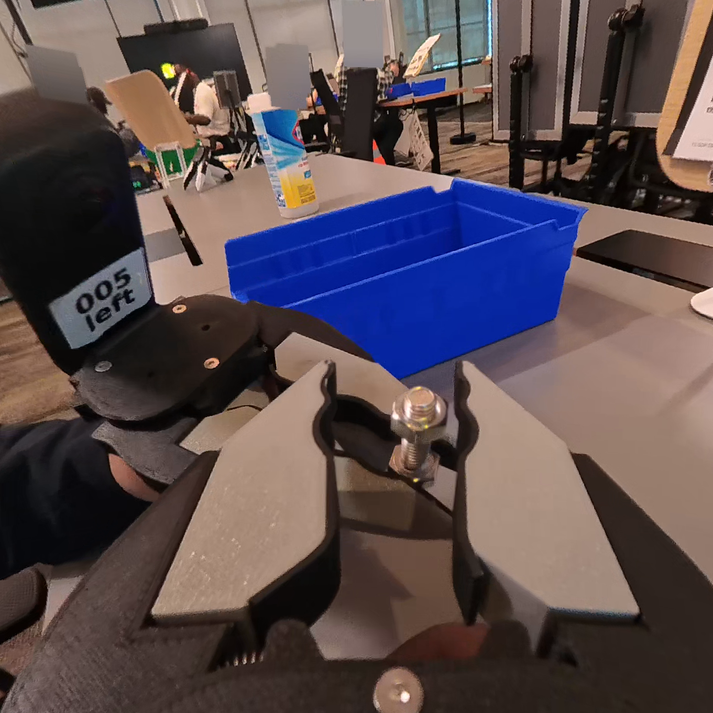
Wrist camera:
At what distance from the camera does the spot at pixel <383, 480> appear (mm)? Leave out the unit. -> 136
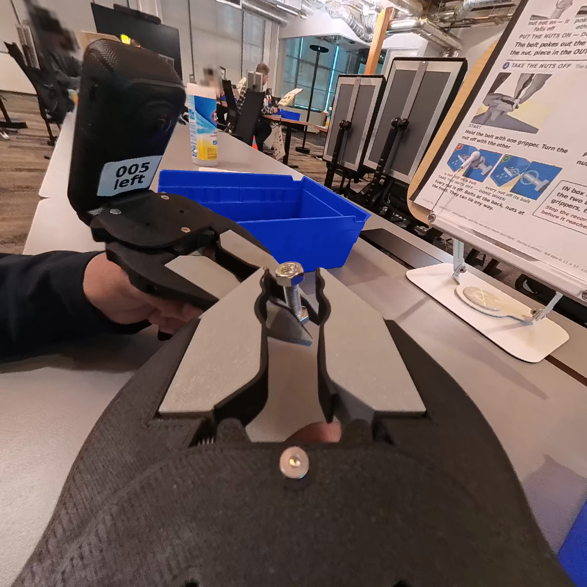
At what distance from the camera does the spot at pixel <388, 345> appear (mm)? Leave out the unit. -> 83
